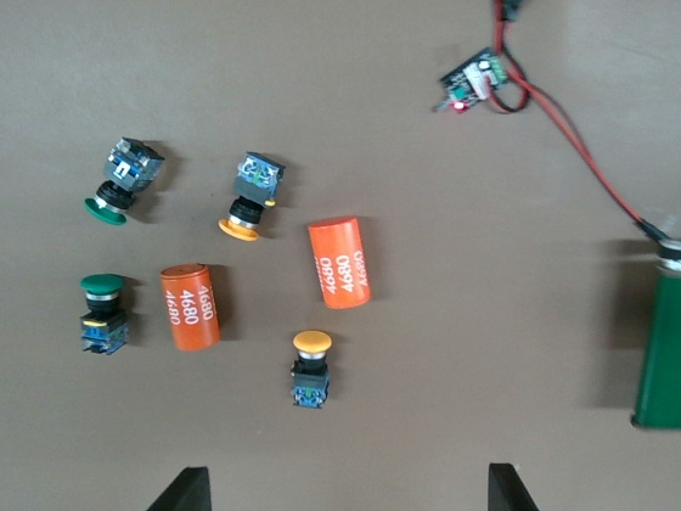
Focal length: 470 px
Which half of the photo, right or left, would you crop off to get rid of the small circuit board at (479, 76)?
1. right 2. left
1.
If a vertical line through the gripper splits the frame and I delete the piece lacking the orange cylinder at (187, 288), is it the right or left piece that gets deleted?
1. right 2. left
1.
